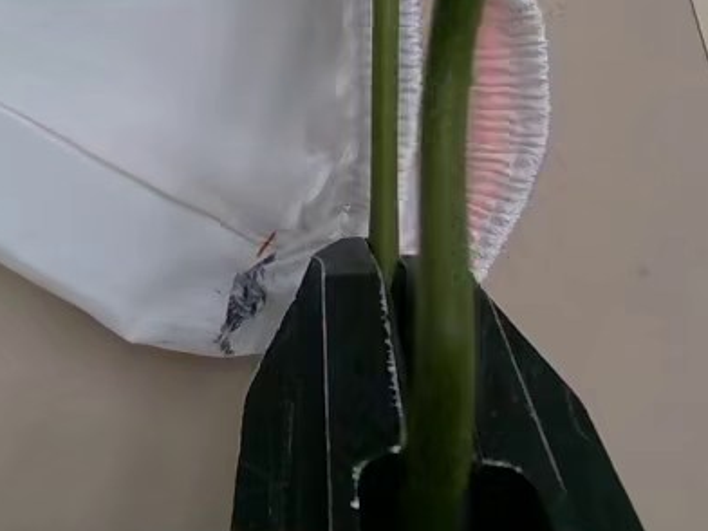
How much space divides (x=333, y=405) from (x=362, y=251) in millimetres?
23

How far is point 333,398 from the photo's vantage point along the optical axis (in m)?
0.064

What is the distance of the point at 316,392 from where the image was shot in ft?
0.213

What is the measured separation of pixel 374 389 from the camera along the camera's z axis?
2.57 inches

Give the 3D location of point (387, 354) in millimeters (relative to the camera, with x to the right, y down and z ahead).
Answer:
(3, 8, 69)

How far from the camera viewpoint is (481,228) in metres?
0.128

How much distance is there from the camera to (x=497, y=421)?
6.5cm

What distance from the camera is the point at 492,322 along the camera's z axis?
74 mm

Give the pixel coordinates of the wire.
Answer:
[445, 158]

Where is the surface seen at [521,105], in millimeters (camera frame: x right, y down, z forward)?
(32, -30, 135)

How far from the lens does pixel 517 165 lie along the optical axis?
0.133 meters

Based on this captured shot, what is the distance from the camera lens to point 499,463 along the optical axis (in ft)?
0.205
